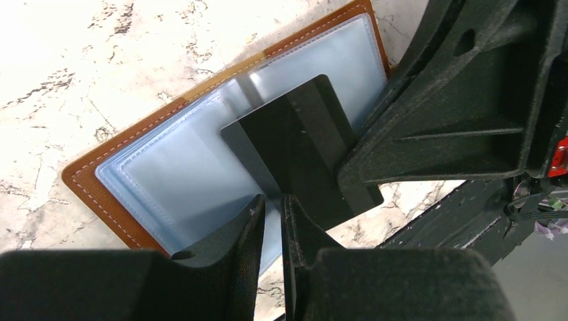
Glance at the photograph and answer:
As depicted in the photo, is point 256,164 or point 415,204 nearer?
point 256,164

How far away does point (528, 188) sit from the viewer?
11.71 inches

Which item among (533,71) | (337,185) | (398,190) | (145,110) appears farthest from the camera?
(398,190)

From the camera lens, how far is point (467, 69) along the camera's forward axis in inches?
4.50

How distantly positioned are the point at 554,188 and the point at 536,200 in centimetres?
3.1

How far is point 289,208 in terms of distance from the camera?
0.391ft

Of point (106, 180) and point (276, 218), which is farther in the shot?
point (276, 218)

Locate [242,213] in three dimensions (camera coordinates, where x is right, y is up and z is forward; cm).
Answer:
(-1.7, -1.9, 11.3)

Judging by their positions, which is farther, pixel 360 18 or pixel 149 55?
pixel 360 18

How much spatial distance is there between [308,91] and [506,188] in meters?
0.27

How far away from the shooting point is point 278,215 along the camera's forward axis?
0.535ft

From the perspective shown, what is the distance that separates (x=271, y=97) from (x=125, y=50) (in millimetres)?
65

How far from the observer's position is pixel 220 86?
0.437 ft

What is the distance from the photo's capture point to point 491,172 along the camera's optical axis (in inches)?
5.09

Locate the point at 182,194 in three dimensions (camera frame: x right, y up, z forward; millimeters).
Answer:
(-48, -14, 134)

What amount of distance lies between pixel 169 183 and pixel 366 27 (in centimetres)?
13.3

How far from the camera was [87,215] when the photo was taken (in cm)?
12.4

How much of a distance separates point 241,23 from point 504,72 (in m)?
0.11

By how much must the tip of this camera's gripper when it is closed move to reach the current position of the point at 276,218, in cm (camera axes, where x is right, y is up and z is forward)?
(0.2, -1.2, 1.4)

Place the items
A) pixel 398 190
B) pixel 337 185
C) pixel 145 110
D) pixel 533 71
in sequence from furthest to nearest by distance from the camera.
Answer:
pixel 398 190
pixel 337 185
pixel 145 110
pixel 533 71

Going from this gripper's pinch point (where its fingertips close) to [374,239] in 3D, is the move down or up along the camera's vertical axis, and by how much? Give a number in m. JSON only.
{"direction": "down", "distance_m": 0.038}

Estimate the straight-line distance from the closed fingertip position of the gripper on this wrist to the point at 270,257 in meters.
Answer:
0.04

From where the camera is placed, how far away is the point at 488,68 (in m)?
0.11

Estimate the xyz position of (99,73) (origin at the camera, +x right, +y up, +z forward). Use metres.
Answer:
(-0.075, 0.036, 0.115)

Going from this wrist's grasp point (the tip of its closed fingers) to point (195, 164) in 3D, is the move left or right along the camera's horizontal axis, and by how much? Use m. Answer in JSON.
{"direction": "left", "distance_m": 0.035}

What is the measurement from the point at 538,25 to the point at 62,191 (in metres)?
0.19

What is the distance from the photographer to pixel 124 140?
122mm
